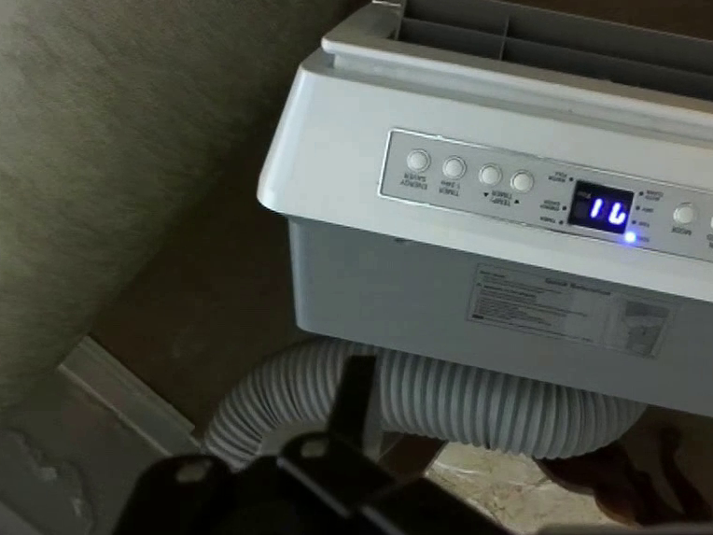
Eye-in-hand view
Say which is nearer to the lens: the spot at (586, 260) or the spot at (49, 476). spot at (586, 260)
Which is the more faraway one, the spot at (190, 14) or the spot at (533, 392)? spot at (533, 392)
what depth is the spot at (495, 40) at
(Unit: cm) 50.9
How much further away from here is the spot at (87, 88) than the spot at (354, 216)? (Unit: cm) 15.8
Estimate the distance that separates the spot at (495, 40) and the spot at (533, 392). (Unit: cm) 40.8
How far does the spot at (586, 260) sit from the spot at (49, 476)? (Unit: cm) 137.1
